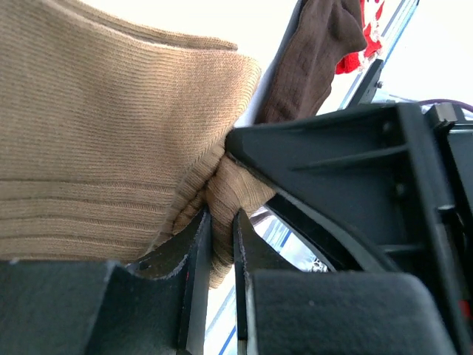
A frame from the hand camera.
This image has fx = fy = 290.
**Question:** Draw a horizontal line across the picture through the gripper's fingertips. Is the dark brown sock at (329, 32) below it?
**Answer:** No.

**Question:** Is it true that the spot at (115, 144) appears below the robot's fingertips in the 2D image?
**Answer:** No.

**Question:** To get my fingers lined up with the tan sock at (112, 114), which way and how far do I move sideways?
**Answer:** Left 32 mm.

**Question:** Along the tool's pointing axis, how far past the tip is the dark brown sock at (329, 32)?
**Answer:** 121 mm.

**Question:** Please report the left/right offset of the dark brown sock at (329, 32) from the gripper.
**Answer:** Right 68 mm.

